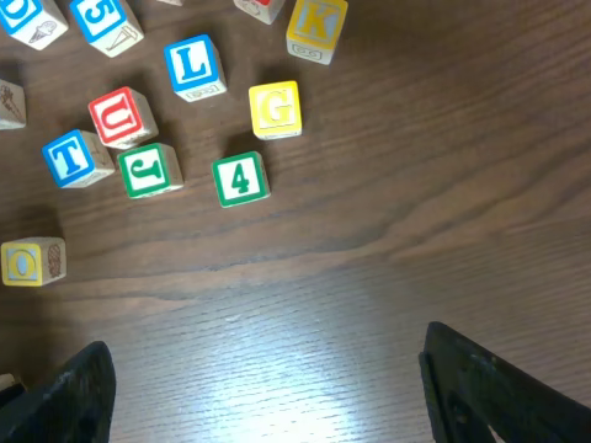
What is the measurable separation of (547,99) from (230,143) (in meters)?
0.209

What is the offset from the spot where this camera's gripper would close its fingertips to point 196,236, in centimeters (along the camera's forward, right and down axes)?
(19.0, -6.2, -2.3)

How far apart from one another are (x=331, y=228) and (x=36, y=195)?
0.728ft

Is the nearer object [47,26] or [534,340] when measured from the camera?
[47,26]

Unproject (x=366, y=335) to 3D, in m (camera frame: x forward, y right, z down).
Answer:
(0.289, 0.049, 0.080)

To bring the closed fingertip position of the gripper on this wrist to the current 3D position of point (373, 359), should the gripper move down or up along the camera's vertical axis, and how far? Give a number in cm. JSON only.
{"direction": "down", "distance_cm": 6.4}

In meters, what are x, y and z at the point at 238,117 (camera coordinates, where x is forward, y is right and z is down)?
(0.277, -0.040, -0.073)

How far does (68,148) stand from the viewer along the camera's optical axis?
0.819 feet

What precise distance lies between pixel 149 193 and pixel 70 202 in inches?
3.14

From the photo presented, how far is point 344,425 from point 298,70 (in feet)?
0.834

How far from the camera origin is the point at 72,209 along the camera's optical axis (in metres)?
0.284

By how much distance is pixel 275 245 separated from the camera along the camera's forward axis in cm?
28.4

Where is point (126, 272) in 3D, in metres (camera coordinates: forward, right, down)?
(0.287, -0.127, 0.038)

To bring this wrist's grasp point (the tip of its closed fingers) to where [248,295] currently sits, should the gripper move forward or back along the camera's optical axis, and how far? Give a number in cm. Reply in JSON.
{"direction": "forward", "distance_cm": 19.3}

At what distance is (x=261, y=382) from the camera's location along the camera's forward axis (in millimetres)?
293

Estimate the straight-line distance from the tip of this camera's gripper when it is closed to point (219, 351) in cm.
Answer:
21.2

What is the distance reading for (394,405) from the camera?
0.293 m

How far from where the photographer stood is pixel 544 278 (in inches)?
11.16

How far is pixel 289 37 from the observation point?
0.795 feet

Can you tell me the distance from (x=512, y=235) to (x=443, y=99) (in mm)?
102

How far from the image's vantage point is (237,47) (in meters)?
0.273

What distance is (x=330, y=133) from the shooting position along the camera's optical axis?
277mm

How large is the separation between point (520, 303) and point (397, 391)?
0.340ft
